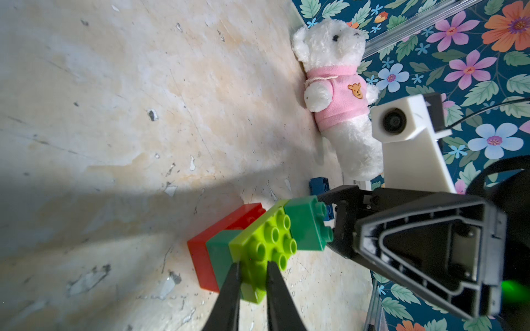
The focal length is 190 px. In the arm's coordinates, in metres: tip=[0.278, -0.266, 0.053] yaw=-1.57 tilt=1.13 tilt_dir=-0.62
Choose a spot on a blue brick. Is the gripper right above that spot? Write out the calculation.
Blue brick: at (318, 185)
Going straight down, the gripper lands at: (256, 271)
Offset right in the picture: about 0.184 m
Offset up in the picture: about 0.086 m
Picture right, in the arm's axes = (cos(yaw), sin(yaw)) = (cos(-1.57), sin(-1.57)) = (0.001, -1.000)
Picture up, in the arm's axes = (-sin(yaw), cos(yaw)) = (1.000, 0.001)
Move = offset right * picture right + offset up * picture up = 0.184 * (0.001, -1.000) + 0.086 * (1.000, 0.001) = (0.086, -0.184) m
New position = tip + move = (0.278, -0.266) + (0.086, -0.184) = (0.364, -0.450) m
Distance to move = sqrt(0.086^2 + (-0.184)^2) = 0.203 m
Lined up (within 0.02 m)? 0.203 >= 0.02, so no
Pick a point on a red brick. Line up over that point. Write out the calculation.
Red brick: at (201, 250)
Going straight down, the gripper lands at: (256, 271)
Offset right in the picture: about -0.014 m
Offset up in the picture: about 0.009 m
Picture right, in the arm's axes = (cos(yaw), sin(yaw)) = (cos(-1.57), sin(-1.57)) = (0.001, -1.000)
Picture up, in the arm's axes = (-sin(yaw), cos(yaw)) = (1.000, 0.001)
Move = offset right * picture right + offset up * picture up = -0.014 * (0.001, -1.000) + 0.009 * (1.000, 0.001) = (0.009, 0.014) m
New position = tip + move = (0.278, -0.266) + (0.009, 0.014) = (0.287, -0.252) m
Distance to move = sqrt(0.009^2 + 0.014^2) = 0.017 m
Lined up before moving (within 0.02 m)? 0.017 < 0.02, so yes
